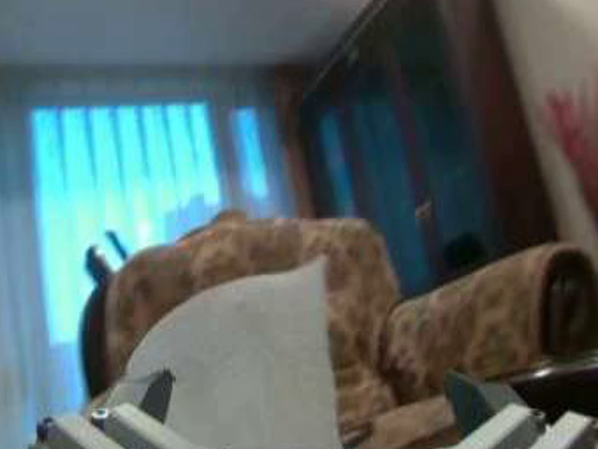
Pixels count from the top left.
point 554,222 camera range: 291 centimetres
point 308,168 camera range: 413 centimetres
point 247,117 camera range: 413 centimetres
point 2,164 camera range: 327 centimetres
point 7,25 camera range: 302 centimetres
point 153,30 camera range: 343 centimetres
